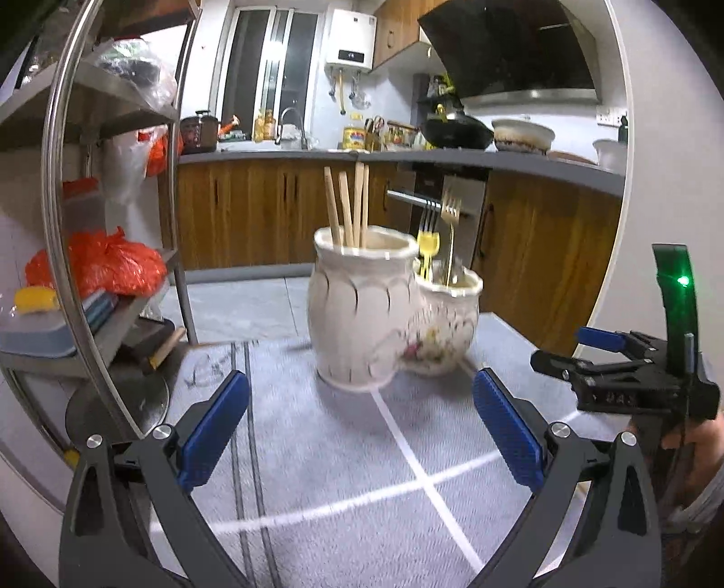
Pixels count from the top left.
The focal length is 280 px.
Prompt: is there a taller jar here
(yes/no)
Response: yes

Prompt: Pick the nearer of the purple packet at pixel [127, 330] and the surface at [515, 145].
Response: I'd need a view that shows the purple packet, and this one doesn't.

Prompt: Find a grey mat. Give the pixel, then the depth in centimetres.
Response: [344, 461], 17.9 centimeters

